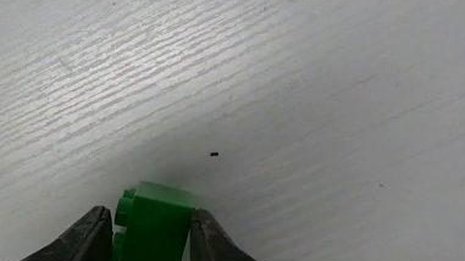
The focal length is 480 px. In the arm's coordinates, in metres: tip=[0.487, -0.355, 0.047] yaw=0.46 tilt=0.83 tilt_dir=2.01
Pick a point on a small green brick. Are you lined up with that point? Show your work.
Small green brick: at (153, 212)
Going straight down, the gripper lands at: (149, 219)
Offset right in the picture ≈ 0.001 m
Offset up in the picture ≈ 0.003 m
Picture right, in the arm's axes = (cos(yaw), sin(yaw)) = (cos(0.46), sin(0.46)) = (0.896, 0.444)
Picture up, in the arm's axes = (-sin(yaw), cos(yaw)) = (-0.444, 0.896)
Move = offset right × picture right + offset up × picture up = 0.001 × (0.896, 0.444) + 0.003 × (-0.444, 0.896) = (0.000, 0.003) m
New position = tip + move = (0.487, -0.355) + (0.000, 0.003) = (0.487, -0.352) m
Length of the move = √(0.000² + 0.003²) = 0.003 m
Lined up (within 0.02 m)? 0.003 < 0.02, so yes
